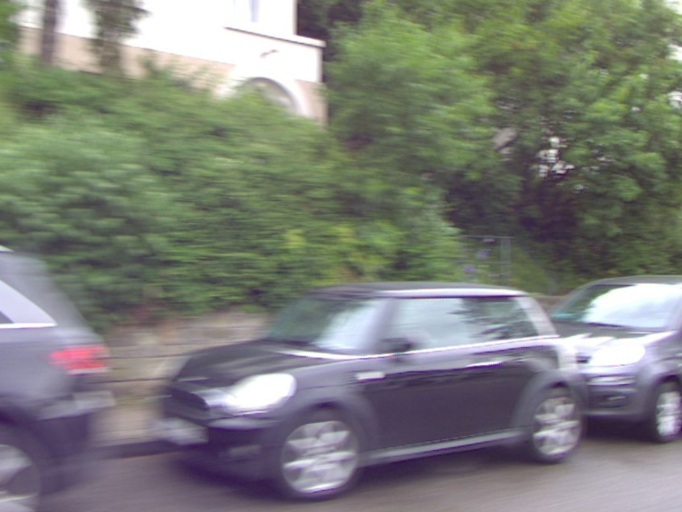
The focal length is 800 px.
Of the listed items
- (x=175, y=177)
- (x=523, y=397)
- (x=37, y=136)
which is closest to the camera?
(x=523, y=397)

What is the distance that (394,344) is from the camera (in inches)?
239

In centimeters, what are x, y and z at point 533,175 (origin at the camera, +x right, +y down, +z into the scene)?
(391, -163, 1809)

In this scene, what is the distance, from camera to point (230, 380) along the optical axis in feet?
18.0

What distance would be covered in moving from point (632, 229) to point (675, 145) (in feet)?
6.13

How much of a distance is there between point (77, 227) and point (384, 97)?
4.57 m

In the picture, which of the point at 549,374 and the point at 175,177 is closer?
the point at 549,374

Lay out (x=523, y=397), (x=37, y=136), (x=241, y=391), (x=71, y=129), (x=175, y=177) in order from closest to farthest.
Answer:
(x=241, y=391)
(x=523, y=397)
(x=71, y=129)
(x=37, y=136)
(x=175, y=177)

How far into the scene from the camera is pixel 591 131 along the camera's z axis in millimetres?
14472

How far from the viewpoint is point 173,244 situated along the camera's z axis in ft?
29.1

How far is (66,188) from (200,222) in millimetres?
2033

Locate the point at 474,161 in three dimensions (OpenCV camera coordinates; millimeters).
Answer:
(2211, -1569, 14605)

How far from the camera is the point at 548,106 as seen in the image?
14852mm

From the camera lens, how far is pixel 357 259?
1056cm

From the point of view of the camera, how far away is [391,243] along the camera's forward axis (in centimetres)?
1125

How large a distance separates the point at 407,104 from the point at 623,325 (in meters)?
3.92

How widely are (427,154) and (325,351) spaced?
534cm

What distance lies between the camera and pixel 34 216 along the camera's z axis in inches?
285

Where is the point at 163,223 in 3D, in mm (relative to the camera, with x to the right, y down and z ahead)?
(-1992, -360, 8823)

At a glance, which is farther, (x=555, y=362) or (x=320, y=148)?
(x=320, y=148)

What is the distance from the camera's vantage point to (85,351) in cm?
429

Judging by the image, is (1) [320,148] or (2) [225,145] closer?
(2) [225,145]

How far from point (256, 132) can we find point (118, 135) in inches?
105
